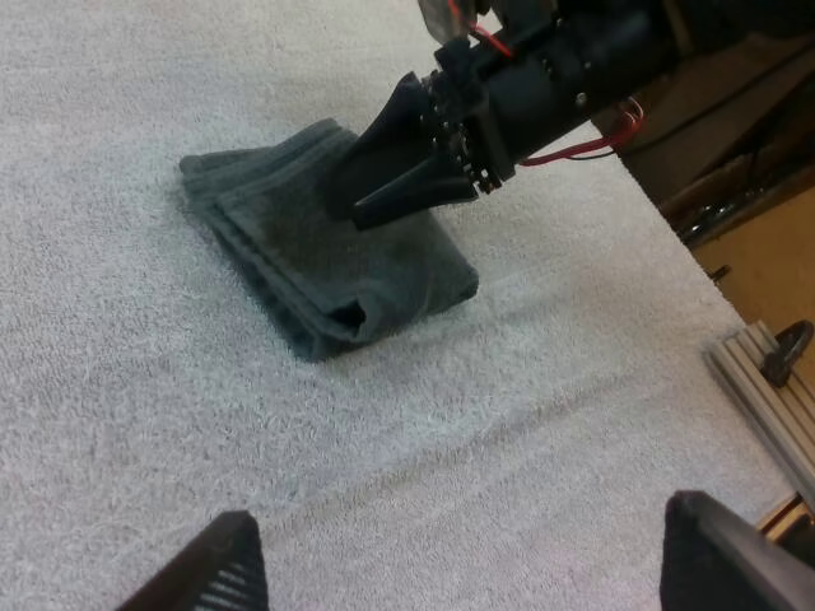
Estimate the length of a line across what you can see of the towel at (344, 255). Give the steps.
Real span ≈ 12.5 cm
Opposite edges: (269, 148), (397, 330)
Span in pixels = √((397 - 269)² + (330 - 148)²) = 223 px
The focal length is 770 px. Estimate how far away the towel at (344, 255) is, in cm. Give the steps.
Distance from the camera = focal length × real span / span in pixels = 770 × 12.5 / 223 = 43.2 cm
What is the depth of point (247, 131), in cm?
43.0
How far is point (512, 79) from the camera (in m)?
0.321
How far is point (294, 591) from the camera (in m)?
0.321
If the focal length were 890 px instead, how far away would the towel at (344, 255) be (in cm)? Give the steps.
Distance from the camera = focal length × real span / span in pixels = 890 × 12.5 / 223 = 49.9 cm
